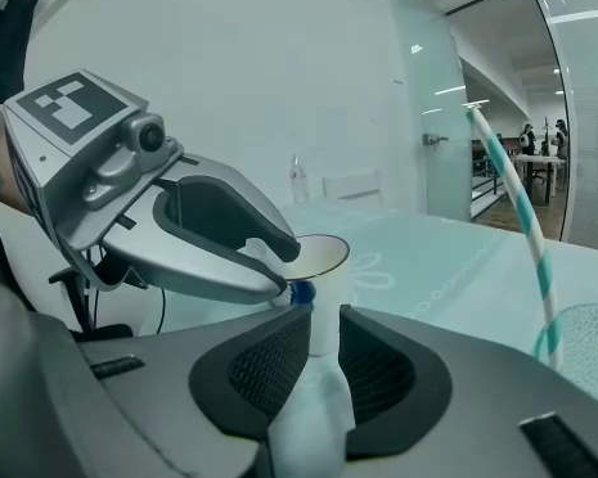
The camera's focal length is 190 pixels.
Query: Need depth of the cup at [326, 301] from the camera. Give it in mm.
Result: Around 131 mm.
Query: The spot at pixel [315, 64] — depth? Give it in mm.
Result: Around 686 mm.
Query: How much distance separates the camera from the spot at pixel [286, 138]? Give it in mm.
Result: Around 758 mm.
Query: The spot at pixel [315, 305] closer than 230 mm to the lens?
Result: Yes.
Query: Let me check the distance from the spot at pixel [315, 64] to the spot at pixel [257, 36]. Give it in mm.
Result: Around 296 mm.
